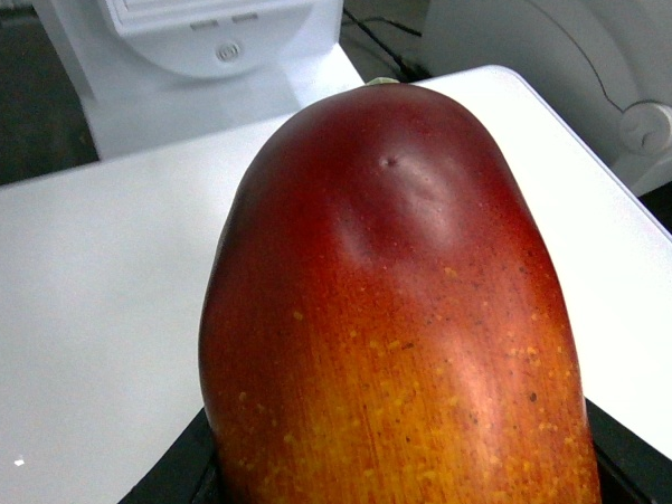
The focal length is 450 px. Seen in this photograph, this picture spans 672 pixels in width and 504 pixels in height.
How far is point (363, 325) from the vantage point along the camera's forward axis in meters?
0.06

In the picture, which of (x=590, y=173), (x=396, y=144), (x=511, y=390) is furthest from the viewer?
(x=590, y=173)

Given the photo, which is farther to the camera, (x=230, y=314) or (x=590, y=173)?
(x=590, y=173)

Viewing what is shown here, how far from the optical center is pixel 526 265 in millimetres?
68

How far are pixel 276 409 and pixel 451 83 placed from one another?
0.799ft

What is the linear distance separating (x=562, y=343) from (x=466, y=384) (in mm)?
18

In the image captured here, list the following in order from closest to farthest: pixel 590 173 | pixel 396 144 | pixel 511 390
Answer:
pixel 511 390 → pixel 396 144 → pixel 590 173

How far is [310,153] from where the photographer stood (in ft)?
0.25

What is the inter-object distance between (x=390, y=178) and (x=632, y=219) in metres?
0.25

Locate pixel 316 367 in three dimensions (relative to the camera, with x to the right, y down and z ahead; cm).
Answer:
(-0.3, 1.6, 6.2)

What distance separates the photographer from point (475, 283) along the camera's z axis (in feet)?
0.21

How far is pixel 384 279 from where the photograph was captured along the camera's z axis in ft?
0.21

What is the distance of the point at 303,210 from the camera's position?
70mm

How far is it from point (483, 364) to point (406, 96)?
4.9cm

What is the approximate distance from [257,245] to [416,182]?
0.03 m

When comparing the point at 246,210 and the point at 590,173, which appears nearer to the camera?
the point at 246,210

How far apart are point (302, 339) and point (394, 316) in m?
0.01

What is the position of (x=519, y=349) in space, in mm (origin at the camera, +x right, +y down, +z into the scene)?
(22, 12, 54)

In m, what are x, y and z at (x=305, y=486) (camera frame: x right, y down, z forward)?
(-0.004, 0.032, 0.060)

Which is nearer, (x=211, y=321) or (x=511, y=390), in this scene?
(x=511, y=390)

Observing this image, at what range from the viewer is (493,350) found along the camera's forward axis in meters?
0.06

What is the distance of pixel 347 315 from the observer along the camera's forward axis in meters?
0.06

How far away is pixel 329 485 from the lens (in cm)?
6.0
